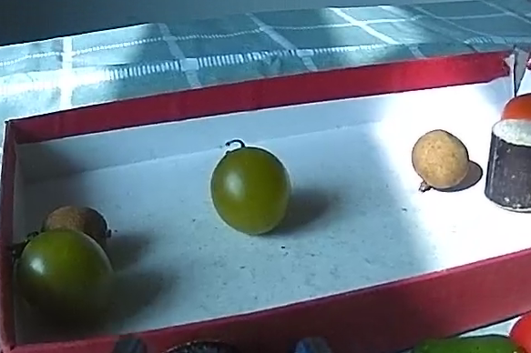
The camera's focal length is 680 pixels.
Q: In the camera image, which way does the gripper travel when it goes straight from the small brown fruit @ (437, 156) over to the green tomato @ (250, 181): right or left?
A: left
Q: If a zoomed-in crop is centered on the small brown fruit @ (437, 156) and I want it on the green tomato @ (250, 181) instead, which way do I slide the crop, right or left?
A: left
